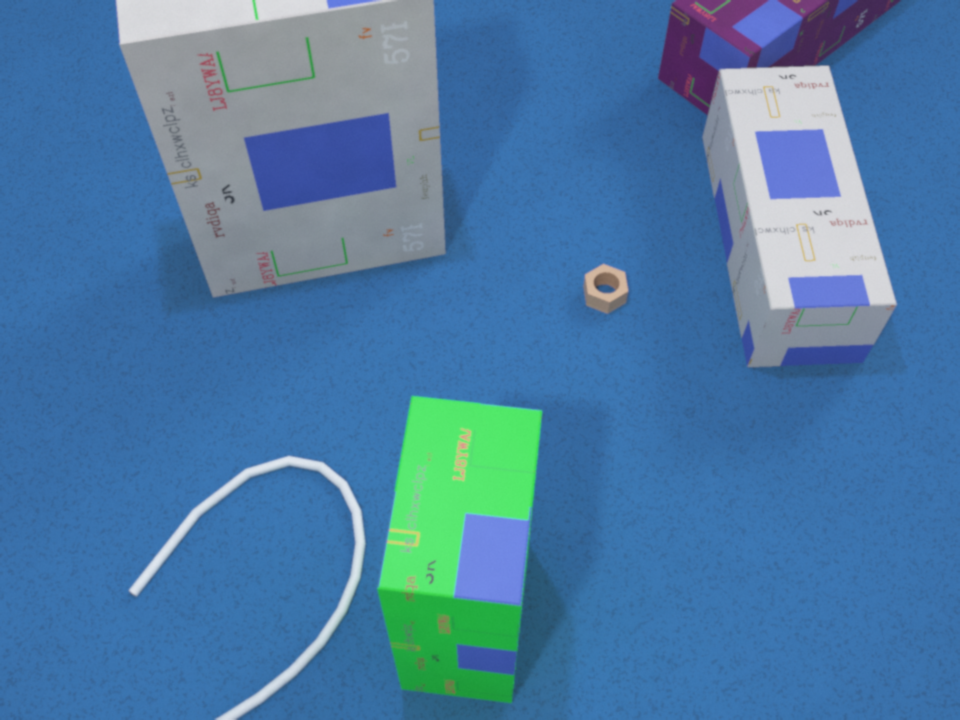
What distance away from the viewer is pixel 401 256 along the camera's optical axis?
72.3 centimetres

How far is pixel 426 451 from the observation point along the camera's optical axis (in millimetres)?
480

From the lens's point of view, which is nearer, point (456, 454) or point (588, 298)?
point (456, 454)

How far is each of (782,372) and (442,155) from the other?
0.911ft

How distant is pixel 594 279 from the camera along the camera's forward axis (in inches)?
27.85

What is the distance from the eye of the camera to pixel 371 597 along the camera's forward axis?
0.611 m

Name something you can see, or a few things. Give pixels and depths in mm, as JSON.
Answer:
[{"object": "nut", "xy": [606, 278], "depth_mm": 714}]

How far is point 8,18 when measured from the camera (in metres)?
0.848

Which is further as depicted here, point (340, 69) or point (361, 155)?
point (361, 155)

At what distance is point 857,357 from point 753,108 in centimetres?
17.2

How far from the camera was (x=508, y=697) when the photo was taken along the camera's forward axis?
57.2 cm

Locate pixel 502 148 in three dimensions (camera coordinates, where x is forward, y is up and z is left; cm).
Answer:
(78.0, 14.9, -1.6)

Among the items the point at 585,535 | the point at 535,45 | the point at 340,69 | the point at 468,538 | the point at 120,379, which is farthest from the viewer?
the point at 535,45

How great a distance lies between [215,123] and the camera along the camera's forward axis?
0.586m

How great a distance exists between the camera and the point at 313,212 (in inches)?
26.20

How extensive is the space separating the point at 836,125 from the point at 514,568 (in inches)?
15.86

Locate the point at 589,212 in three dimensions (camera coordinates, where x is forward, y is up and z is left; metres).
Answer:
(0.750, 0.100, -0.074)

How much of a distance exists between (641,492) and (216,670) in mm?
257
